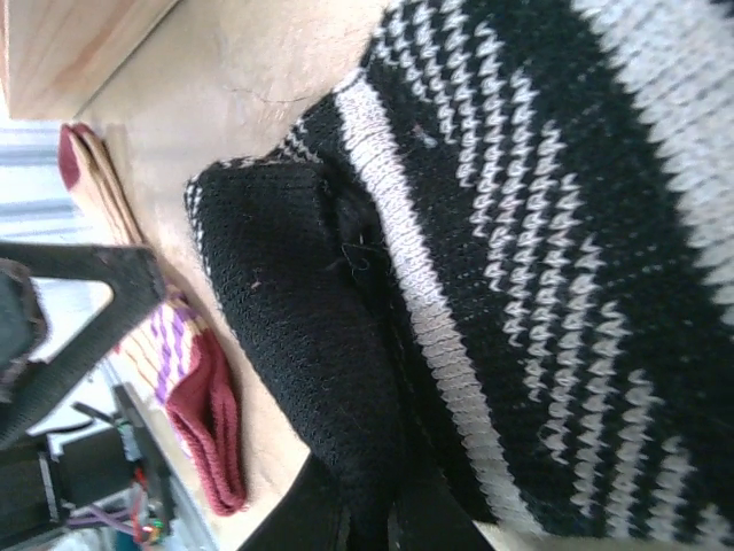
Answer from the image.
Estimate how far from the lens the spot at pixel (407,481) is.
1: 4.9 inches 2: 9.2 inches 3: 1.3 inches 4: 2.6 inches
4
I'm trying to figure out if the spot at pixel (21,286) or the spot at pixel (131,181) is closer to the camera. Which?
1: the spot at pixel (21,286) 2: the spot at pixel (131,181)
1
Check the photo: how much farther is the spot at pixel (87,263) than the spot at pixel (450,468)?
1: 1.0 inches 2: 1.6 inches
2
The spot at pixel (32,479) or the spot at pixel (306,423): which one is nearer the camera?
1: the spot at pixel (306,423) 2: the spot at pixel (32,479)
1
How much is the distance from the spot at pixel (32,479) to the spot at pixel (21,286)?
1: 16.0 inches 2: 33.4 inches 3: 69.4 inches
1
